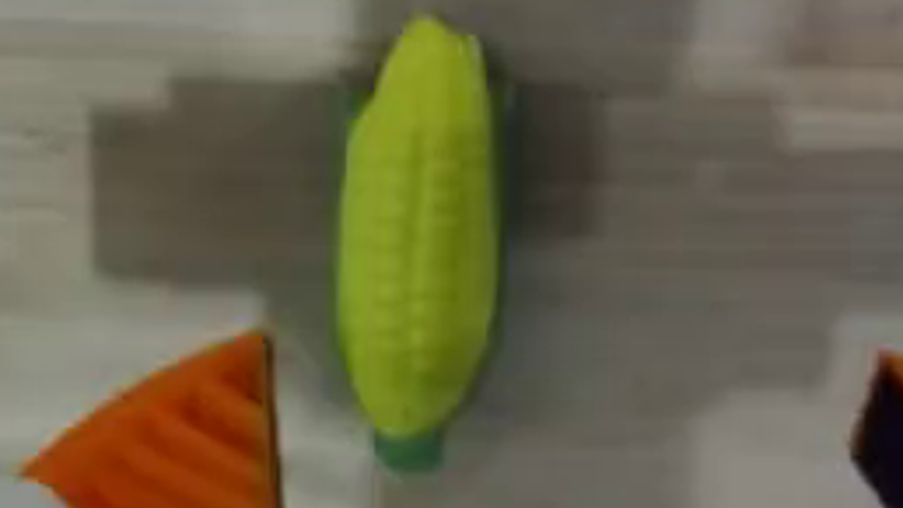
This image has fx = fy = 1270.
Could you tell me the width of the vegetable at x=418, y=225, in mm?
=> approx. 33 mm
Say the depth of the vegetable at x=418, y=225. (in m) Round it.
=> approx. 0.25 m
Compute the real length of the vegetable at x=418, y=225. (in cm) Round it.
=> approx. 10 cm
